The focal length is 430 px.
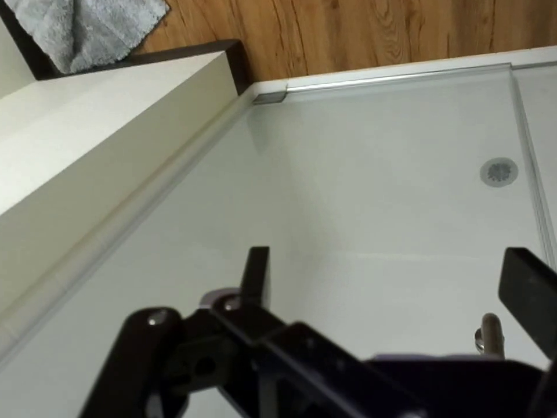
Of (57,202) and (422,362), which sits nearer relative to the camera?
(422,362)

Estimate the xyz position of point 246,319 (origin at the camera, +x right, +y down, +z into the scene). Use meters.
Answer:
(-0.008, 0.028, 0.109)

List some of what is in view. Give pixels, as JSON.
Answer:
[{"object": "grey towel", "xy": [94, 29]}]

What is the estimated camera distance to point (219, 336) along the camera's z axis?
0.111 m

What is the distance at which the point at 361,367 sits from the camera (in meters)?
0.082

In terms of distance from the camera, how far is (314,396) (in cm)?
8.1

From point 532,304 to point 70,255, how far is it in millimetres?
832

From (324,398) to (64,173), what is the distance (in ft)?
2.717

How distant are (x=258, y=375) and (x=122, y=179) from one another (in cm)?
88.3

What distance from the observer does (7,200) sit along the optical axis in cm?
74.6

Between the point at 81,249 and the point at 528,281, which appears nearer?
the point at 528,281

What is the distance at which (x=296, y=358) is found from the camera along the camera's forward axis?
8.6cm

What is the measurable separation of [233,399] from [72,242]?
798 millimetres

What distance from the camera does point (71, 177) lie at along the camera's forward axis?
81.3 centimetres

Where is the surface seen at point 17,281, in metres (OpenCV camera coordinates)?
(-0.426, 0.119, 0.732)

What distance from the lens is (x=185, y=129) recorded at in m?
1.095

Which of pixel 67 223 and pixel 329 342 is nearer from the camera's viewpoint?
pixel 329 342

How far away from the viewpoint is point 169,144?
104.0 centimetres
